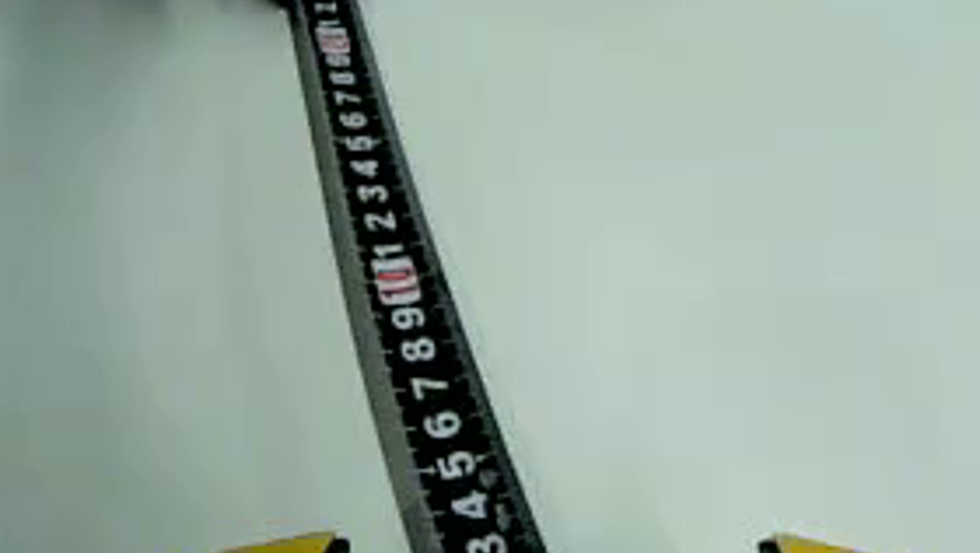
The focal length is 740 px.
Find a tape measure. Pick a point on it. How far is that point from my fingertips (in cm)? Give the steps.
Where the fingertips would meet: at (576, 518), depth ≈ 12.5 cm
Tape measure: at (481, 547), depth ≈ 14.4 cm
Ahead = object depth - fingertip depth = 14.4 - 12.5 = 1.9 cm
Right of the fingertips ≈ -2.0 cm
Down from the fingertips ≈ 1.7 cm
Total distance = √(ahead² + right² + down²) = √(1.9² + (-2.0)² + 1.7²) = 3.2 cm
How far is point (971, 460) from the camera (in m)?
0.163
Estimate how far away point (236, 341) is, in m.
0.180
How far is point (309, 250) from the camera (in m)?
0.199
